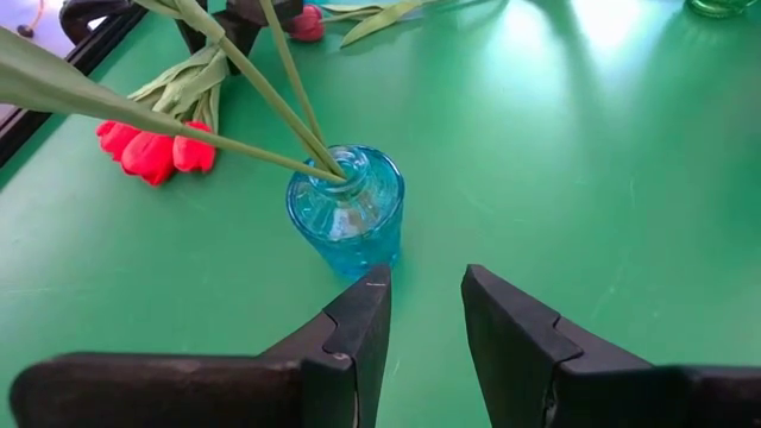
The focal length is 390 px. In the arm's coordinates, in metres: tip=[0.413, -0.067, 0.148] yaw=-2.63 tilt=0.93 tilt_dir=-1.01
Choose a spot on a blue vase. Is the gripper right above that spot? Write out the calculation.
Blue vase: at (346, 219)
Spot straight below the gripper: (417, 386)
Gap right in the picture: about -0.037 m
Gap up in the picture: about 0.075 m
Picture right, in the arm's axes = (cos(yaw), sin(yaw)) = (cos(-2.63), sin(-2.63)) = (-0.872, -0.490)
Picture up, in the arm's axes = (-sin(yaw), cos(yaw)) = (0.490, -0.872)
Move = gap right * picture right + gap up * picture up = -0.037 * (-0.872, -0.490) + 0.075 * (0.490, -0.872) = (0.069, -0.047) m
Target = tip + move = (0.413, -0.067) + (0.069, -0.047) = (0.482, -0.114) m
Length of the move = sqrt(0.069^2 + (-0.047)^2) = 0.083 m
Lined up (within 0.02 m)? 0.083 >= 0.02, so no
